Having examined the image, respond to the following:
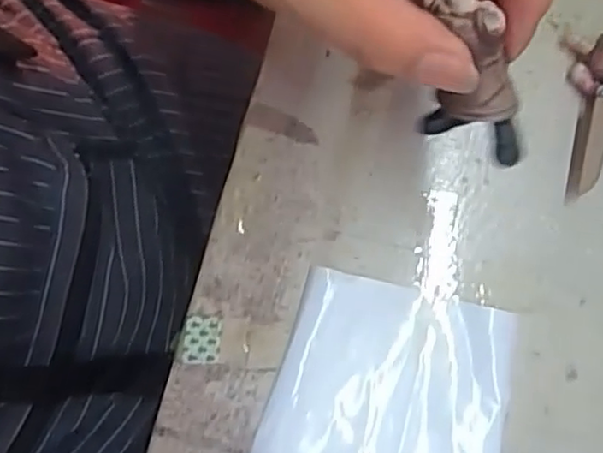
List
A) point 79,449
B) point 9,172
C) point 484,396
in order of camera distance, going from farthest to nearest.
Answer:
point 79,449 → point 9,172 → point 484,396

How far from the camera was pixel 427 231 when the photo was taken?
28.1 cm

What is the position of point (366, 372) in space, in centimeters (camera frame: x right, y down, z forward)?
(2.8, 6.0, 27.3)

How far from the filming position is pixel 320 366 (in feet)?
0.90

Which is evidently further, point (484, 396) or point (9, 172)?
point (9, 172)

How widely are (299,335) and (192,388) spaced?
50 millimetres

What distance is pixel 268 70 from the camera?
0.29 m

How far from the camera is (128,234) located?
0.42 meters

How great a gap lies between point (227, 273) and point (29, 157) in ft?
0.46

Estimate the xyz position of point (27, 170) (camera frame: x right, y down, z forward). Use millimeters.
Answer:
(-144, -31, 350)

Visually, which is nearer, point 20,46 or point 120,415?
point 20,46

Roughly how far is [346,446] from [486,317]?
7.8 cm

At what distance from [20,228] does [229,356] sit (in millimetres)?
136

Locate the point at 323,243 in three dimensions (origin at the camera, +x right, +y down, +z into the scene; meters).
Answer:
(0.011, 0.007, 0.285)

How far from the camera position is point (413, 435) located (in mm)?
270

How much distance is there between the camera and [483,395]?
26.9cm

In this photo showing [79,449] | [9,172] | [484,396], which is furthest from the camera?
[79,449]

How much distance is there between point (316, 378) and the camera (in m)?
0.27

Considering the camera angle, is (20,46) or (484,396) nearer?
(484,396)

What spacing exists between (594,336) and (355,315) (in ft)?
0.34

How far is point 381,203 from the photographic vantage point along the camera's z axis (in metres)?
0.28

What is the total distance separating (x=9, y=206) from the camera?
0.33m

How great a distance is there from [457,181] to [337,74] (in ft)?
0.25
